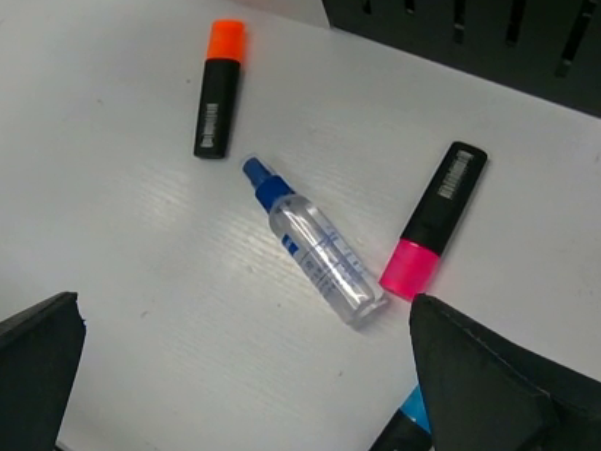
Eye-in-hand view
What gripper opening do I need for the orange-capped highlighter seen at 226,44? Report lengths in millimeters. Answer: About 27 millimeters.
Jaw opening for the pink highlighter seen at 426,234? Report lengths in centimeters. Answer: Approximately 2.6 centimeters.
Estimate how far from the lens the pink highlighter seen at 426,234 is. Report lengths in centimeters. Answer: About 34.8 centimeters from the camera.
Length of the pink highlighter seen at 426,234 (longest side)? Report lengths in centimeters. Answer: Approximately 10.3 centimeters.
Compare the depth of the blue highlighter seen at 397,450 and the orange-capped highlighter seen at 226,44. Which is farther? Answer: The orange-capped highlighter is the farther one.
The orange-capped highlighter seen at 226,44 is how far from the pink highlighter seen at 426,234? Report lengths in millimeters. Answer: 201 millimeters
